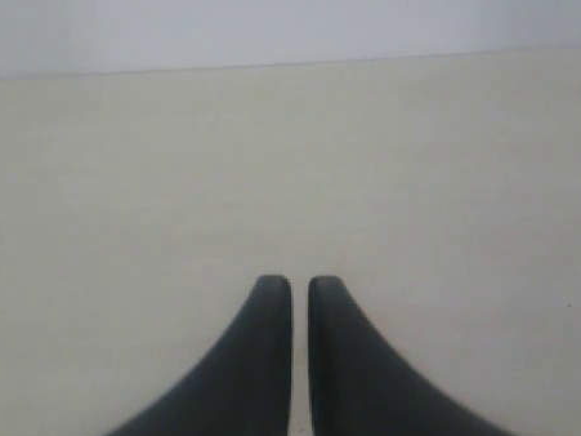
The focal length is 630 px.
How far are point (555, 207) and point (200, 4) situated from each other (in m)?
0.358

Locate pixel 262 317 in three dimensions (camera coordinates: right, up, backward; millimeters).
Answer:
(-4, -15, -97)

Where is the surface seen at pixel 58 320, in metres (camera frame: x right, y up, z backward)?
(-0.130, -0.057, -0.367)

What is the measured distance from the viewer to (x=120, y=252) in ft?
1.345

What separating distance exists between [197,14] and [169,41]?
40mm

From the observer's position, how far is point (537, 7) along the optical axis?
22.78 inches

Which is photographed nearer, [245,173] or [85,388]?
[85,388]

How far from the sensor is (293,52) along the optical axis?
60.6cm

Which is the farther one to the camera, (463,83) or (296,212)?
(463,83)

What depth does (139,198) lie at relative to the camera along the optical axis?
0.456m

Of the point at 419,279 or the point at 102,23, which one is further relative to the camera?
the point at 102,23

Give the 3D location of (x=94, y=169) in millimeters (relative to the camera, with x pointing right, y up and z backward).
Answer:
(-150, 37, -490)

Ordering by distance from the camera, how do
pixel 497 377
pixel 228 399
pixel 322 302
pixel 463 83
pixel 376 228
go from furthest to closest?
pixel 463 83 > pixel 376 228 > pixel 497 377 > pixel 322 302 > pixel 228 399

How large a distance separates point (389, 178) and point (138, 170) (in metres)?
0.190

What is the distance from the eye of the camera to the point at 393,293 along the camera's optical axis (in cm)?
36.2

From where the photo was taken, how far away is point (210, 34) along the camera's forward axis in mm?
595

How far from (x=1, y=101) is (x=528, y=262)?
0.484m

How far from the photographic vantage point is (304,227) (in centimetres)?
41.5

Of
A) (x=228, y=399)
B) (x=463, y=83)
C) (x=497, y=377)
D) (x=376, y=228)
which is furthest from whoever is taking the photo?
(x=463, y=83)

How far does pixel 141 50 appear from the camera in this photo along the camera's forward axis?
60.7 centimetres

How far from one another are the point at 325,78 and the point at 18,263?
0.318 meters

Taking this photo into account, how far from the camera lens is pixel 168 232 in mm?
422

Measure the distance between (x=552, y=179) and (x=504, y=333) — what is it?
15.3 centimetres
